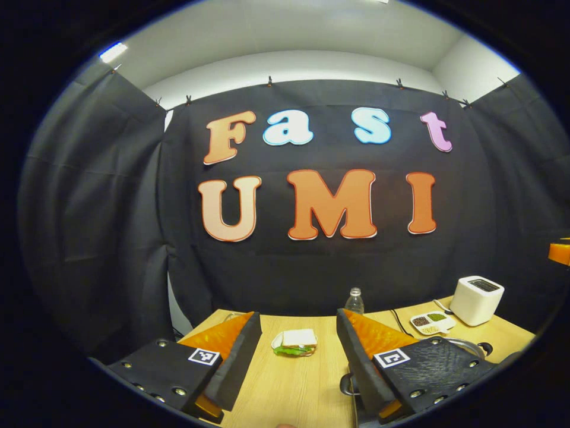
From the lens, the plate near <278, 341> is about forty-nine centimetres away.
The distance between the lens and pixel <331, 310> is seventy-four centimetres.
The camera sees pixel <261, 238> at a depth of seventy-seven centimetres.
